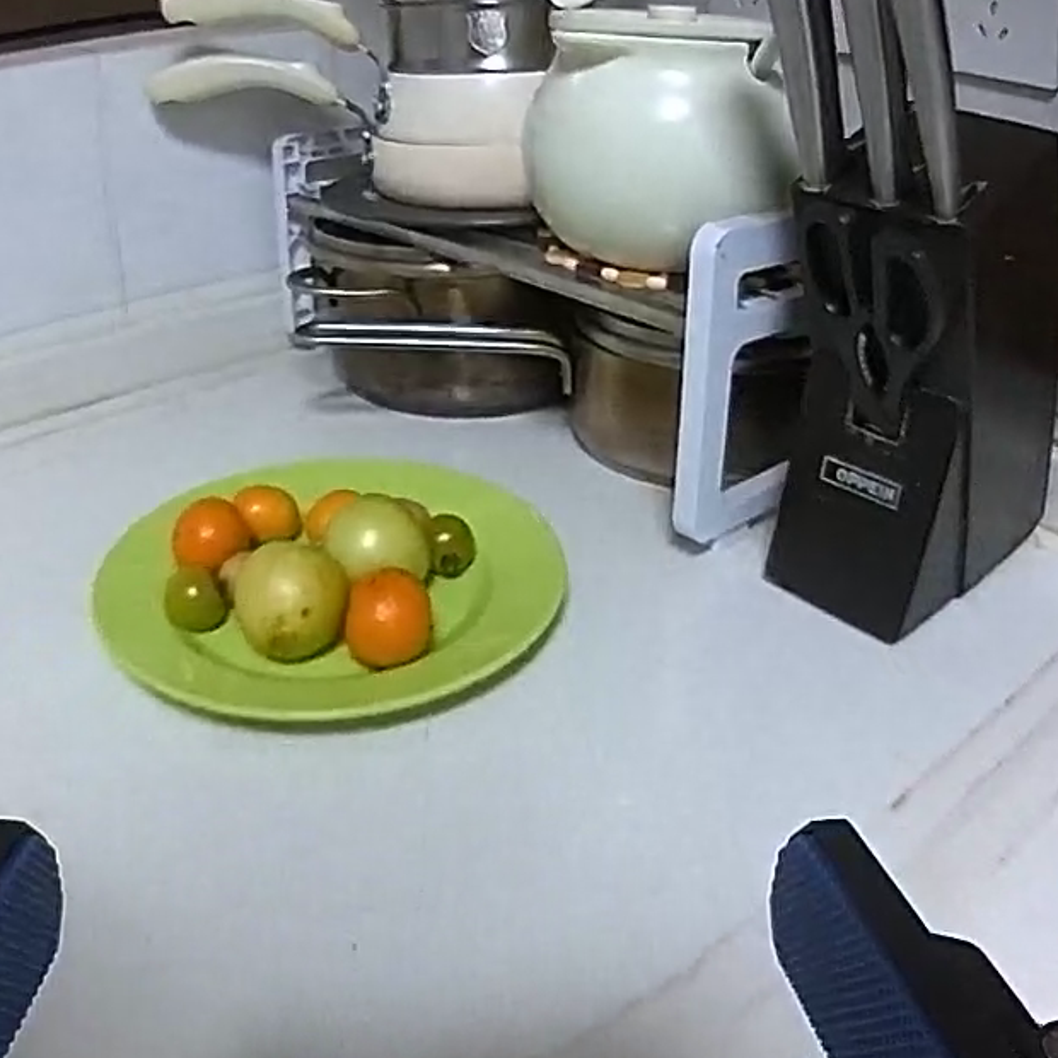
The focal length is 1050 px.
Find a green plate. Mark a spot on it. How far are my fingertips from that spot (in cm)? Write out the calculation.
Where the fingertips would meet: pixel (425, 822), depth ~ 12.9 cm
Green plate: pixel (490, 620), depth ~ 45.9 cm
Forward = object depth - fingertip depth = 45.9 - 12.9 = 33.0 cm
Right of the fingertips ~ 3.1 cm
Down from the fingertips ~ 0.2 cm
Distance = sqrt(forward**2 + right**2 + down**2) = sqrt(33.0**2 + 3.1**2 + 0.2**2) = 33.1 cm
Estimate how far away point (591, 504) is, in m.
0.574
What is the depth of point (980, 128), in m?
0.389
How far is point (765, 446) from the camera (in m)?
0.540
